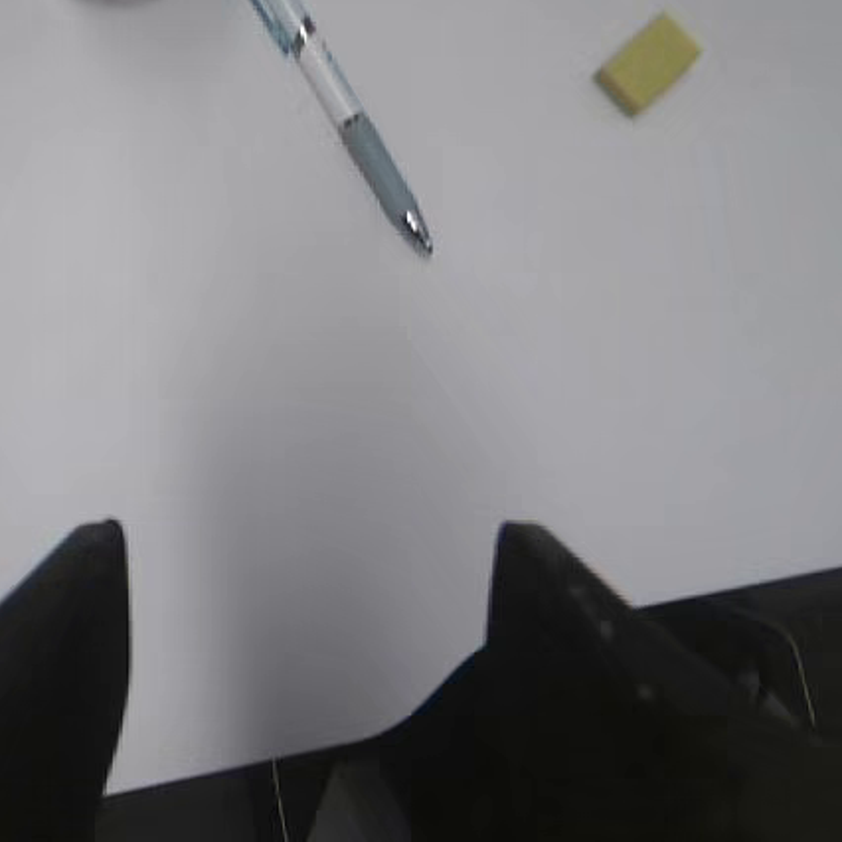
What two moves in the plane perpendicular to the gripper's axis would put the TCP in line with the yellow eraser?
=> right by 5.1 in, up by 1.6 in
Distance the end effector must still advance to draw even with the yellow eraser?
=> 10.6 in
